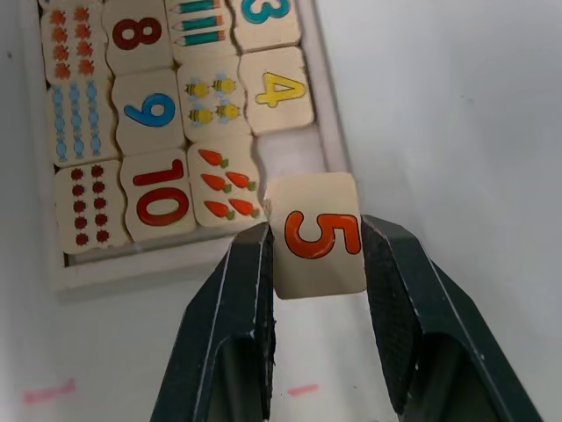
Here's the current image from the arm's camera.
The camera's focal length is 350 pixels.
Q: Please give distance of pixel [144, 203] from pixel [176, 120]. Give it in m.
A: 0.037 m
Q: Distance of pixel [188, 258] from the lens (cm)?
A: 14.2 cm
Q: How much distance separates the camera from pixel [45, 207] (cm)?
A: 14.5 cm
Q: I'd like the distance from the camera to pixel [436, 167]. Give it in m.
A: 0.144 m
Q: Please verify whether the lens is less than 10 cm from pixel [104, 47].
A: No
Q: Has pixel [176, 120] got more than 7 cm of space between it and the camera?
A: Yes
